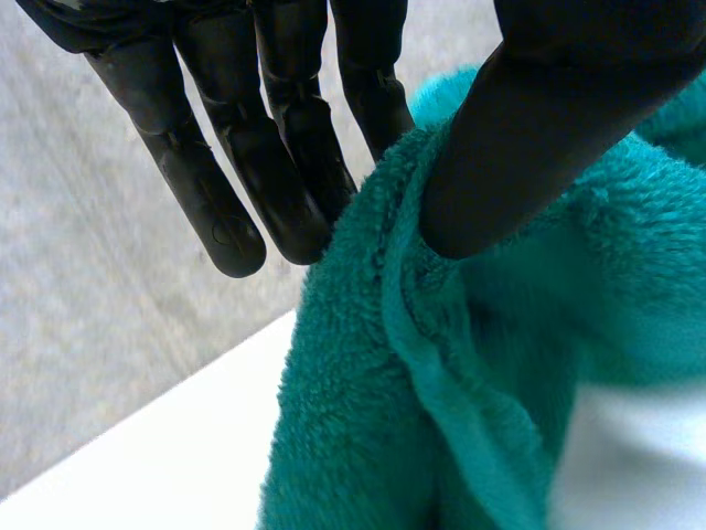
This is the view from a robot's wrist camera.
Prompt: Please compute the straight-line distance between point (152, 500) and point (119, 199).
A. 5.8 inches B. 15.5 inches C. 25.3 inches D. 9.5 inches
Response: B.

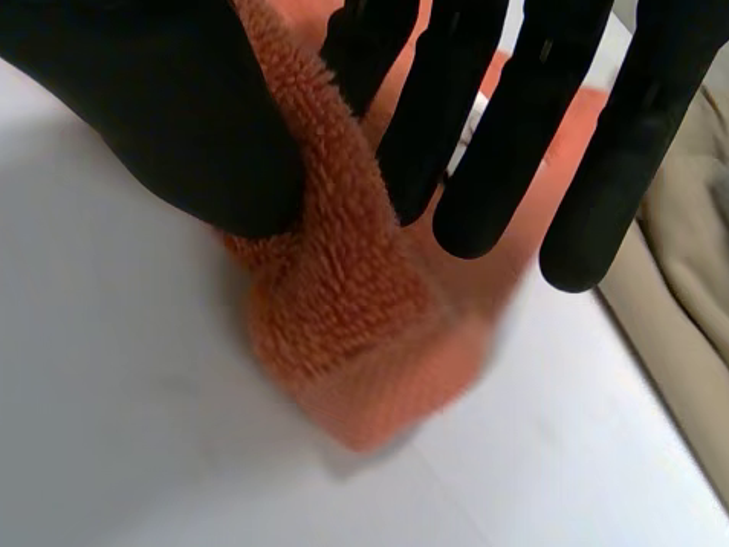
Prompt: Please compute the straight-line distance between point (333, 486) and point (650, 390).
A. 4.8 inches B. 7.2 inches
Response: A.

